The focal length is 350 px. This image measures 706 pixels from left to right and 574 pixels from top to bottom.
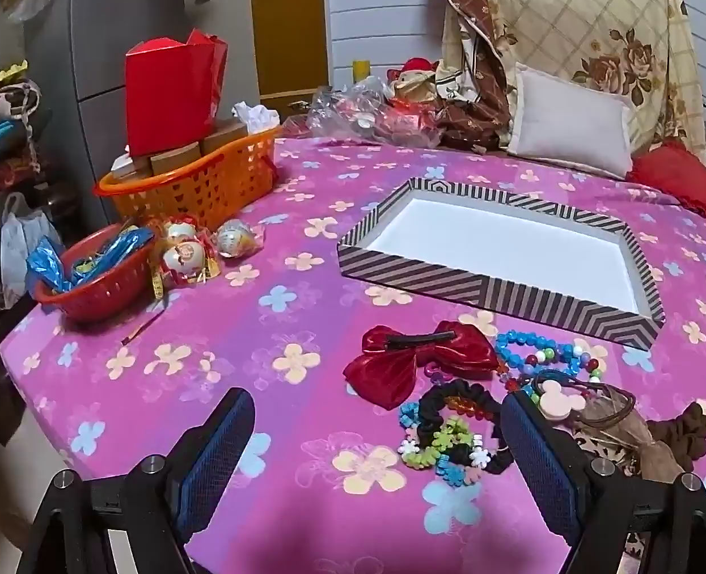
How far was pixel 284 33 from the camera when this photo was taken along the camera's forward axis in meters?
1.133

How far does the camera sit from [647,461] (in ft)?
0.431

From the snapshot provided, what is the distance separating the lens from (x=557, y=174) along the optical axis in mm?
623

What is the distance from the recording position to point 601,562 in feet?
0.117

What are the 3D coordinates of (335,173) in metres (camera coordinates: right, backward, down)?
(-0.037, -0.667, -0.225)

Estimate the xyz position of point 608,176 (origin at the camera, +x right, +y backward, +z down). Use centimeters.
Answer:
(72.6, -77.3, -33.4)

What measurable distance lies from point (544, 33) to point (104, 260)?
1265 mm

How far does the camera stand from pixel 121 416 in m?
0.231

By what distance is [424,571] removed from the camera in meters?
0.136

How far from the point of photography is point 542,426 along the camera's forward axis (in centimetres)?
8.4

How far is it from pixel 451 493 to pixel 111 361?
324mm

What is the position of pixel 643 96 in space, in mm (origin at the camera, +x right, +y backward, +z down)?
(944, -725, -663)

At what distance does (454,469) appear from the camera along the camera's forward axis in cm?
17.7

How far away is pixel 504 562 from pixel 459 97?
1.088 m

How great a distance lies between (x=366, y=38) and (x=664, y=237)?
46.46 inches

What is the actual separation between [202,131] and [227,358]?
369 mm

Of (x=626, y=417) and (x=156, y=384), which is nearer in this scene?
(x=626, y=417)

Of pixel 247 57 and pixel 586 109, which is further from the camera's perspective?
pixel 247 57

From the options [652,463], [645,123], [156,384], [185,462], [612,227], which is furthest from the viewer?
[645,123]

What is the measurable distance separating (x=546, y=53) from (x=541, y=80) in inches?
4.20

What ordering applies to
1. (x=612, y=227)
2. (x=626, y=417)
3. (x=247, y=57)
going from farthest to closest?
(x=247, y=57) → (x=612, y=227) → (x=626, y=417)

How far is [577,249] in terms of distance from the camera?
381 millimetres

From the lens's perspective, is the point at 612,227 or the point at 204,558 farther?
the point at 612,227
